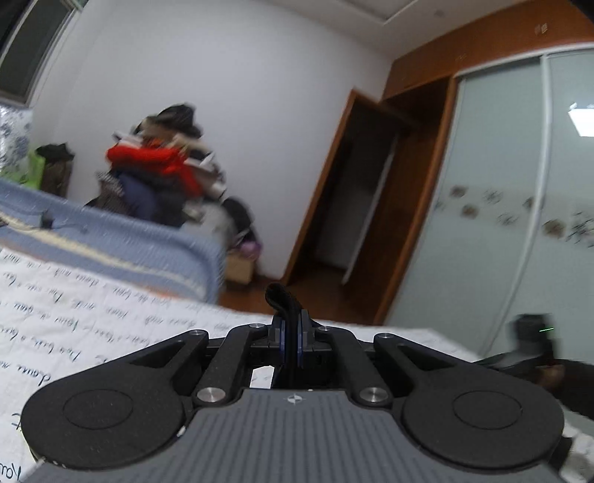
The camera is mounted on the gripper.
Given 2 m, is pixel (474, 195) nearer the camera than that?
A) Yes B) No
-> A
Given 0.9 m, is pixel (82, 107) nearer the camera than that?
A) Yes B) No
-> B
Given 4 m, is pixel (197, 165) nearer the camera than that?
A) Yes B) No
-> A
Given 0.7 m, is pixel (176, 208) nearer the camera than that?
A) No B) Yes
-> A
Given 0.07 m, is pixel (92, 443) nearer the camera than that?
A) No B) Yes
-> B
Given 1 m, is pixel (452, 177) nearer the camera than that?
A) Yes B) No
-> B
